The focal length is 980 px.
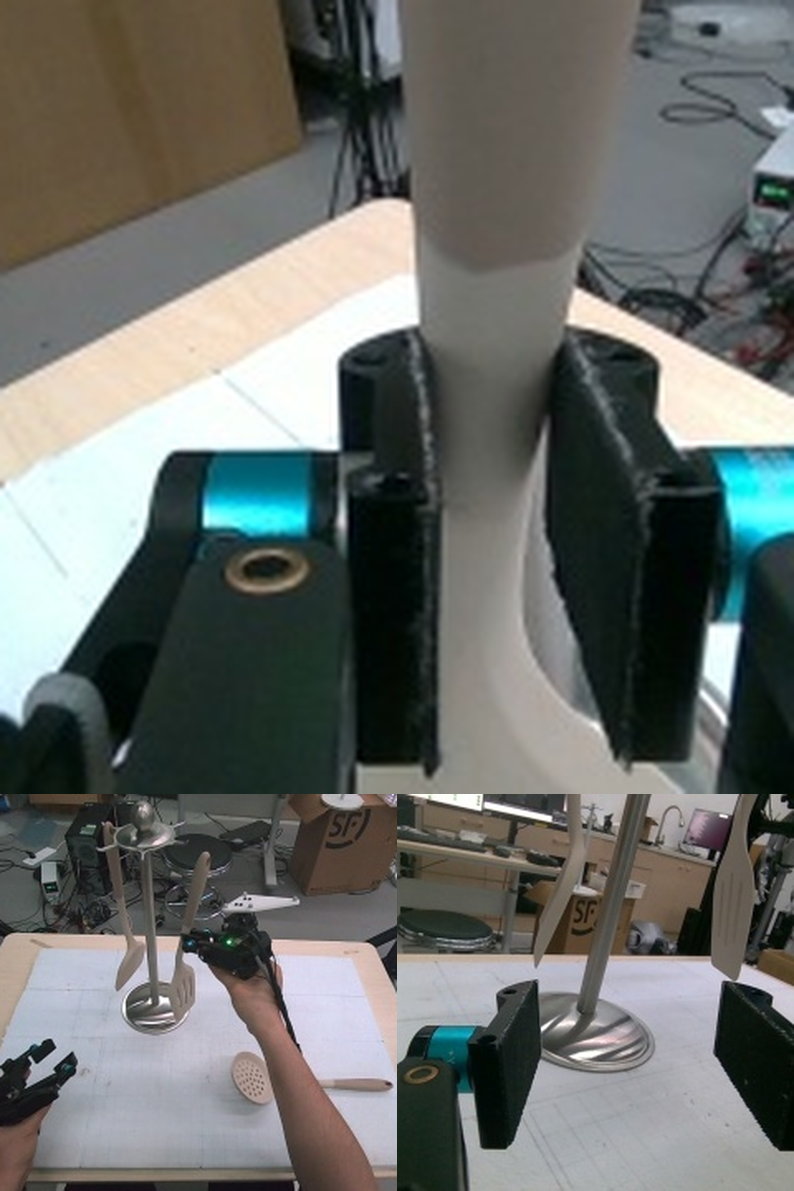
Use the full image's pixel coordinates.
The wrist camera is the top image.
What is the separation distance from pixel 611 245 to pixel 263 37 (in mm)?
871

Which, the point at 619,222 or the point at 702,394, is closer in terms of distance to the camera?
the point at 702,394

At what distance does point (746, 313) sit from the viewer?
1.596 meters

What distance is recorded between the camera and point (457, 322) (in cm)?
9.2

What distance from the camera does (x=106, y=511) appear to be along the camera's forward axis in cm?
47.7

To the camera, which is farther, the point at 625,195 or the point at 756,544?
the point at 625,195

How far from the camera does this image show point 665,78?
231.3 cm

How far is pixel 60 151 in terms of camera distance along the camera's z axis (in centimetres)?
193.4

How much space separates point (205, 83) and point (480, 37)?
211.2 centimetres

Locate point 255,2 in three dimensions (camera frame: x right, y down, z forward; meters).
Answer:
(-0.295, -0.821, 2.012)

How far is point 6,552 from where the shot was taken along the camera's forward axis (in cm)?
46.5

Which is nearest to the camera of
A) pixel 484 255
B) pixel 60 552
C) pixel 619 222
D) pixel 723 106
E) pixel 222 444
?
pixel 484 255

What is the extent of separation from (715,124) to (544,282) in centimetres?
221.4

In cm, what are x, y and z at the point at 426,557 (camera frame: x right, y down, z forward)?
(0.2, 1.2, 7.4)

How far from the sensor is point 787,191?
5.291 feet

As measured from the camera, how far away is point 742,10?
2556mm
